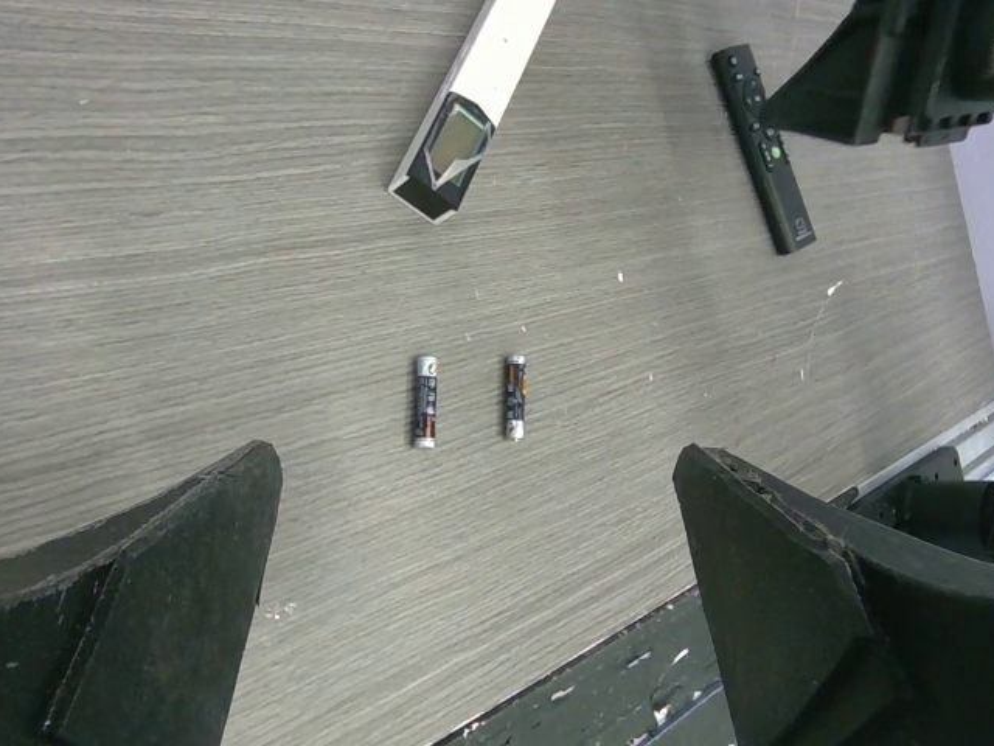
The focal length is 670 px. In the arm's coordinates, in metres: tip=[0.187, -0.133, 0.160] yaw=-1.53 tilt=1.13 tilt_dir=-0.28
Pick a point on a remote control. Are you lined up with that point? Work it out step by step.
Remote control: pixel (735, 70)
Spot straight below the gripper: (287, 467)
Offset right in the picture ≈ 0.291 m
Offset up in the picture ≈ 0.279 m
Picture right, in the arm's axes = (cos(yaw), sin(yaw)) = (cos(-1.53), sin(-1.53)) = (0.041, -0.999)
Picture up, in the arm's axes = (-sin(yaw), cos(yaw)) = (0.999, 0.041)
Move = offset right × picture right + offset up × picture up = 0.291 × (0.041, -0.999) + 0.279 × (0.999, 0.041) = (0.291, -0.279) m
Goal = tip + move = (0.187, -0.133) + (0.291, -0.279) = (0.478, -0.412) m
Distance to move = √(0.291² + (-0.279)²) = 0.403 m
Lined up (within 0.02 m)? 0.403 ≥ 0.02, so no
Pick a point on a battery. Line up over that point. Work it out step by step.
Battery: pixel (424, 364)
Spot straight below the gripper: (287, 467)
Offset right in the picture ≈ 0.059 m
Offset up in the picture ≈ 0.049 m
Picture right, in the arm's axes = (cos(yaw), sin(yaw)) = (cos(-1.53), sin(-1.53)) = (0.041, -0.999)
Picture up, in the arm's axes = (-sin(yaw), cos(yaw)) = (0.999, 0.041)
Move = offset right × picture right + offset up × picture up = 0.059 × (0.041, -0.999) + 0.049 × (0.999, 0.041) = (0.051, -0.057) m
Goal = tip + move = (0.187, -0.133) + (0.051, -0.057) = (0.238, -0.190) m
Distance to move = √(0.051² + (-0.057)²) = 0.076 m
Lined up to begin with (within 0.02 m)? 0.076 ≥ 0.02, so no
